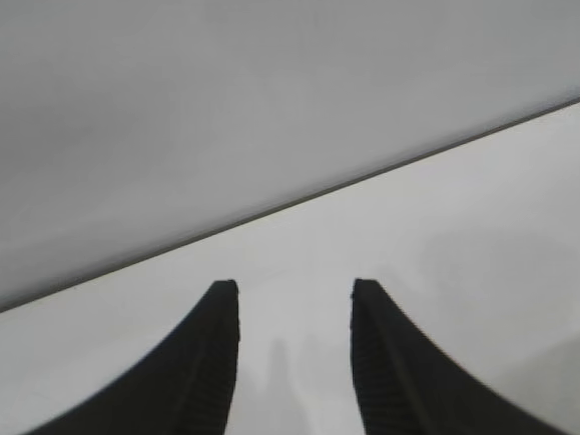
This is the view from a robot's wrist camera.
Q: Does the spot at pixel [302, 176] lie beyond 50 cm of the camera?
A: no
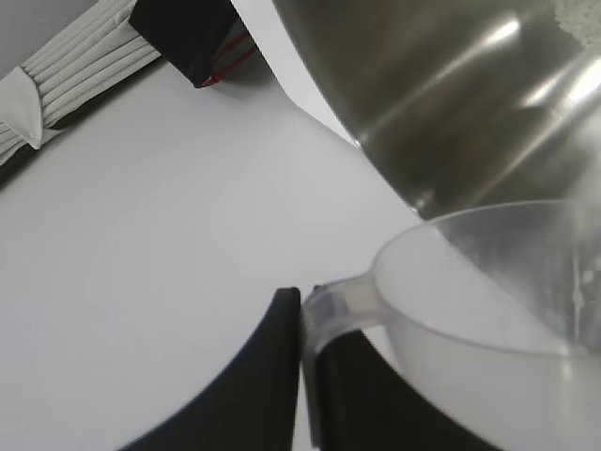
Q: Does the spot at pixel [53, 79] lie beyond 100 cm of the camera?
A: no
